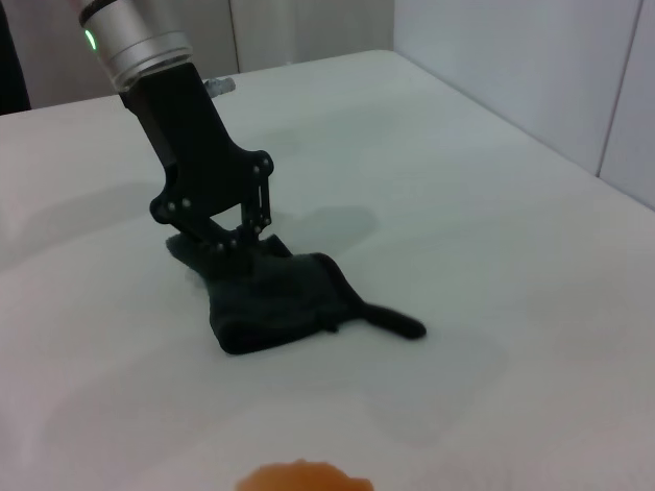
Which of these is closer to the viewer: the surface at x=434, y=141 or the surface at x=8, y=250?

surface at x=8, y=250

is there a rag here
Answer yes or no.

Yes

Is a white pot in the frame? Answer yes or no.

No

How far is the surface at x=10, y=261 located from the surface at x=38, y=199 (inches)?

3.4

